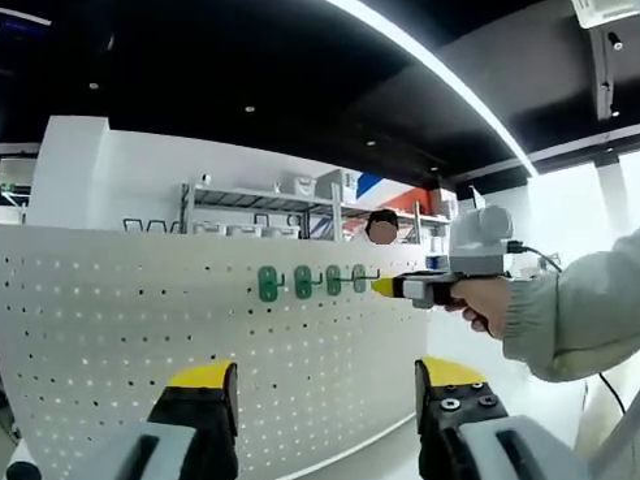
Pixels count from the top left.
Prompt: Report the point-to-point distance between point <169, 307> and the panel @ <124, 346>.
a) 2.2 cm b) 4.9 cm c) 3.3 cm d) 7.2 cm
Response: d

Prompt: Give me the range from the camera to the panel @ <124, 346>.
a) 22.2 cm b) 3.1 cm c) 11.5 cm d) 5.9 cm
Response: a

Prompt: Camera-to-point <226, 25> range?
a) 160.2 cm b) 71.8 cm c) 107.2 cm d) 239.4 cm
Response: a

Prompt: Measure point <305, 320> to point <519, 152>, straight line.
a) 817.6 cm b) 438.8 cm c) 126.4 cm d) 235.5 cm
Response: b

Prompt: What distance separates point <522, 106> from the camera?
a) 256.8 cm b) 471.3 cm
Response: a

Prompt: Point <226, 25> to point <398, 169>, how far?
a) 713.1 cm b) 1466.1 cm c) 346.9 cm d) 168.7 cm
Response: c

